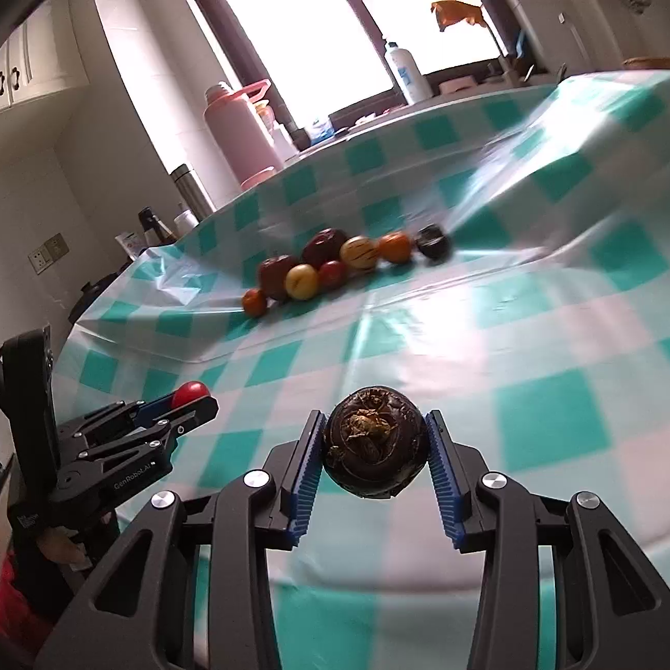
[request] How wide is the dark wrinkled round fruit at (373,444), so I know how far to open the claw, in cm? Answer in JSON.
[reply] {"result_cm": 3.8}
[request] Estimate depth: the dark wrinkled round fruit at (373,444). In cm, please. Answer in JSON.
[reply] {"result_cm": 10.2}
